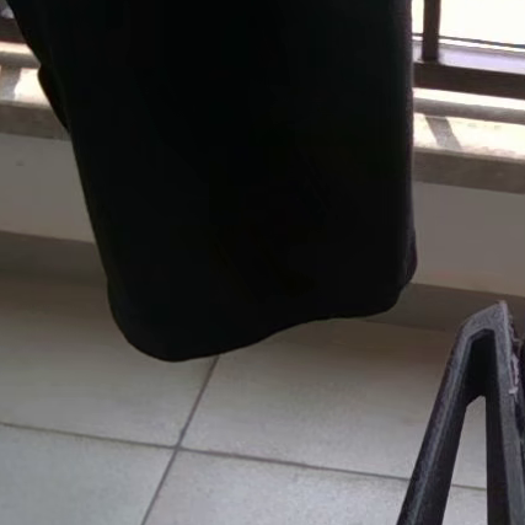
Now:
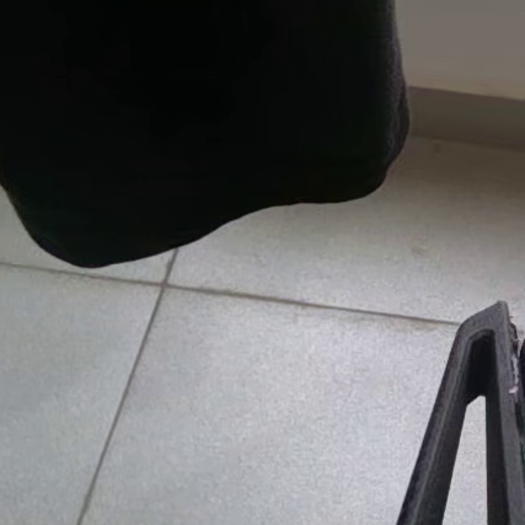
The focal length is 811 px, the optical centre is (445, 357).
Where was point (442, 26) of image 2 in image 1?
[429, 232]
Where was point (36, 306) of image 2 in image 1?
[57, 465]
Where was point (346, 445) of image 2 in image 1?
out of view
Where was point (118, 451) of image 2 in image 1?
out of view
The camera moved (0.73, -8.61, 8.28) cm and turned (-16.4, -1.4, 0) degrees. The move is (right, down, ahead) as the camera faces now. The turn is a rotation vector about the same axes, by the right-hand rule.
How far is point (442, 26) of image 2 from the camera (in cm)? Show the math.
Match in image 1: (429, 232)
Lens distortion: small
With the camera's turn undone = (429, 232) rotated by (16.4, 1.4, 0) degrees = (448, -24)
Shift in y = -24 - 26 = -50 px
Pixels from centre = -24 - 357 = -381 px
Depth = (focal length * move down - pixels from centre * move ahead) / shift = (811 * (-8.61) - (-381) * 8.28) / (-50) = (-6982.71 - (-3154.68)) / (-50) = -3828.03 / (-50) = 76.6 cm
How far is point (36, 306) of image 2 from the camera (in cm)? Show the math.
Match in image 1: (57, 465)
Lens distortion: small
With the camera's turn undone = (57, 465) rotated by (16.4, 1.4, 0) degrees = (80, 231)
Shift in y = 231 - 306 = -75 px
Pixels from centre = 231 - 357 = -126 px
Depth = (focal length * move down - pixels from centre * move ahead) / shift = (811 * (-8.61) - (-126) * 8.28) / (-75) = (-6982.71 - (-1043.28)) / (-75) = -5939.43 / (-75) = 79.2 cm
